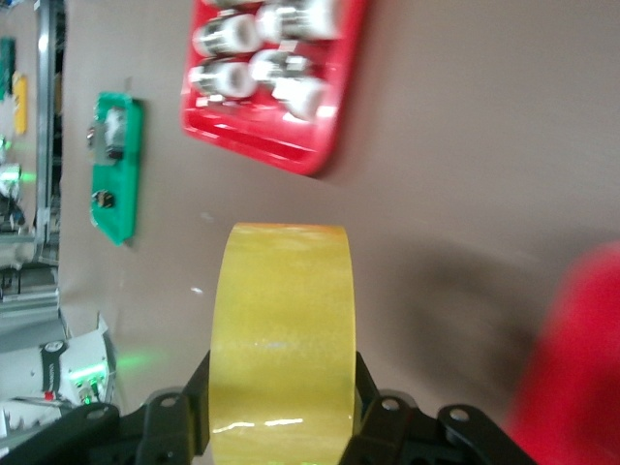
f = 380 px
[request] Which one is farther, camera-wise: the point at [358, 241] or the tape located at [283, 339]?
[reply] the point at [358, 241]
[request] Which object, the point at [448, 439] or the point at [116, 74], has more distance to the camera?
[reply] the point at [116, 74]
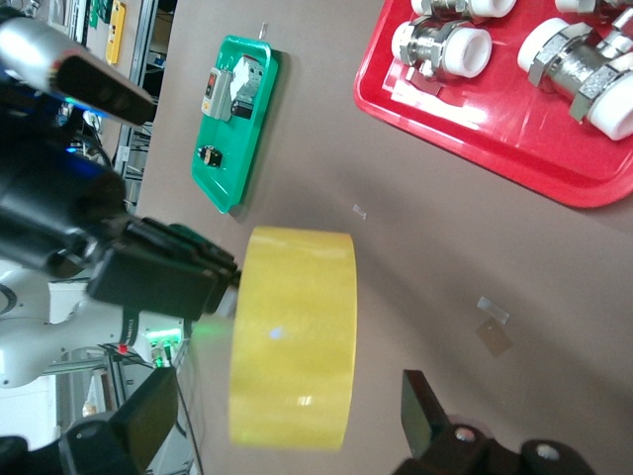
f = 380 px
[request] Which one is farther, camera-wise: the roll located at [293, 332] or the point at [546, 43]?
[reply] the point at [546, 43]
[request] Which object, the point at [280, 44] or the point at [495, 394], has more distance to the camera?
[reply] the point at [280, 44]
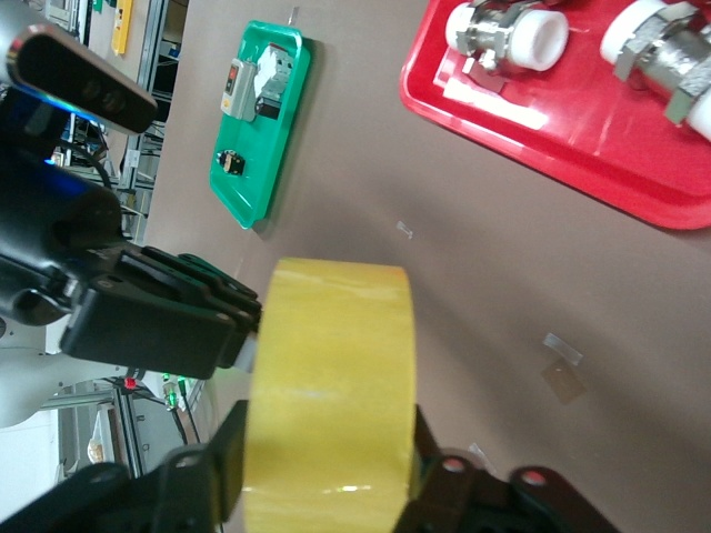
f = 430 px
[request] Which one is farther, camera-wise: the point at [14, 228] or the tape located at [327, 366]?
[reply] the point at [14, 228]
[request] Which object, the point at [561, 426] or the point at [331, 453], has more distance to the camera?
[reply] the point at [561, 426]
